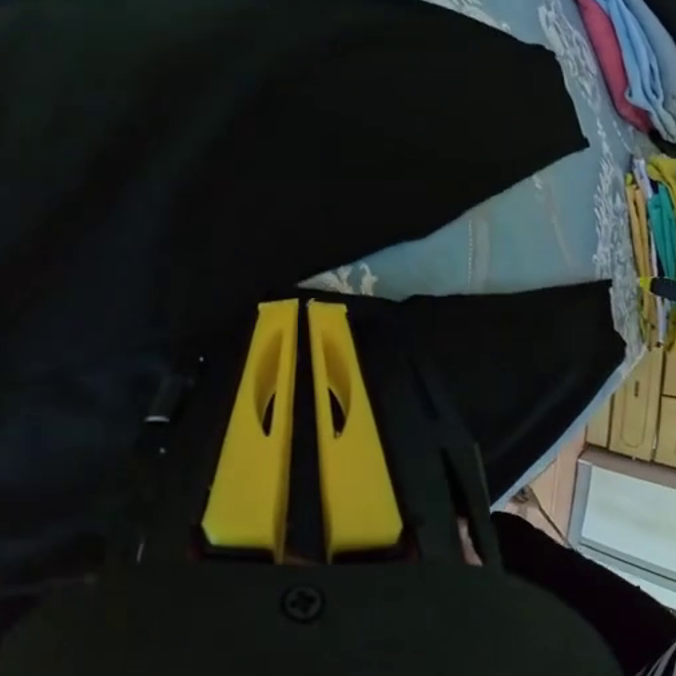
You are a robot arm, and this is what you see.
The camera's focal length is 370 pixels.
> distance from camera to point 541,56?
49.3 centimeters
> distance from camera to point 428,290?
37.6 centimeters
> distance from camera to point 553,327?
51.6 centimeters
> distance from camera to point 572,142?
55.4 centimeters
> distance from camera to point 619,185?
70.4 centimeters
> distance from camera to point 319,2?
26.1 centimeters
